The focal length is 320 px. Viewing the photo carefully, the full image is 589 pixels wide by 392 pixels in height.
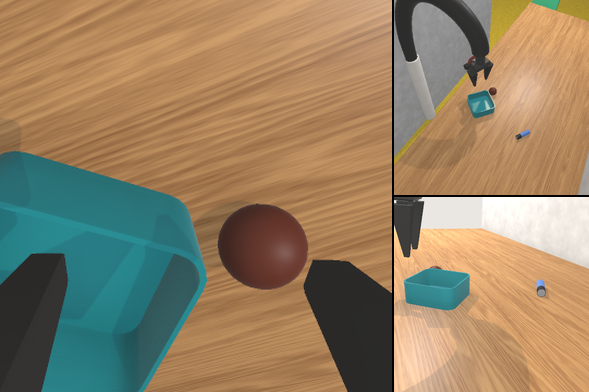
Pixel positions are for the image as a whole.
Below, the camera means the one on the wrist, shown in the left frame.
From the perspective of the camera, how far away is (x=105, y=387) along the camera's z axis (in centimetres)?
18.1

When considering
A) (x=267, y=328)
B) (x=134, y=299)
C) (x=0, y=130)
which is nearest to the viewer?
(x=0, y=130)

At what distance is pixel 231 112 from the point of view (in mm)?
156

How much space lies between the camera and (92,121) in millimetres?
145

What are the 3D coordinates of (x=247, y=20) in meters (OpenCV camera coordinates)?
(0.021, -0.073, 0.138)

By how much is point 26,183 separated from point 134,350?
13.2cm

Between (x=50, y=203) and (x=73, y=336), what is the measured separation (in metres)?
0.120

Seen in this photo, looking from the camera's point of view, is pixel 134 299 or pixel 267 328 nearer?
pixel 134 299

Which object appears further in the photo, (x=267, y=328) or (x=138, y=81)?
(x=267, y=328)

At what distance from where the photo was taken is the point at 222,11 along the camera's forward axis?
134 mm

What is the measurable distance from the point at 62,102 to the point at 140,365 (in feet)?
0.504

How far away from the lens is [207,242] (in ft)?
0.627

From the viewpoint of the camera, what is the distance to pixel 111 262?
0.602 feet

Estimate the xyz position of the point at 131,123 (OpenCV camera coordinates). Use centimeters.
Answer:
(-3.1, -3.5, 14.9)

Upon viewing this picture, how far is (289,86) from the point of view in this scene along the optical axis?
6.09 inches

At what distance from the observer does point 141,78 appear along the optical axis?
0.140 m

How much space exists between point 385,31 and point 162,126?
10.2 centimetres
